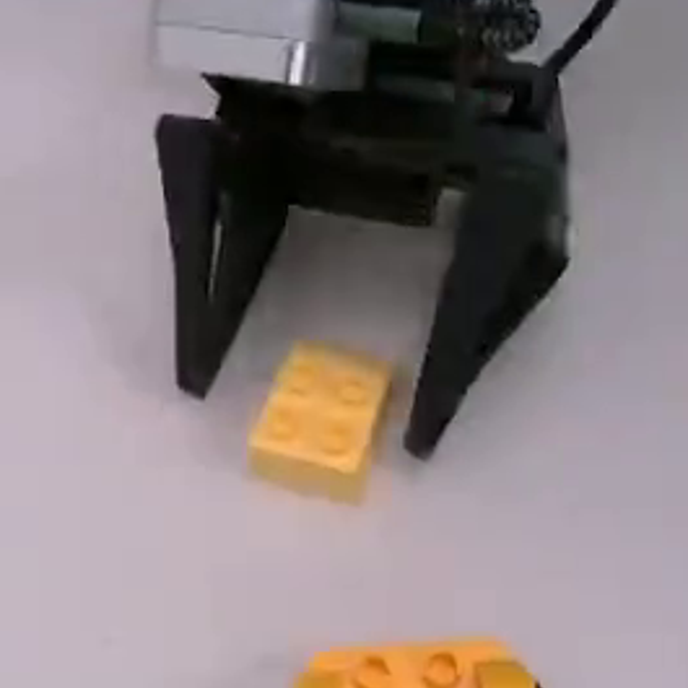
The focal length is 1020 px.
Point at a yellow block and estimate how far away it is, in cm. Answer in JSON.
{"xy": [318, 424], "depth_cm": 28.6}
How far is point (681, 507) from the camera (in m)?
0.279
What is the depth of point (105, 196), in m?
0.370
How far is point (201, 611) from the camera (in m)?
0.279
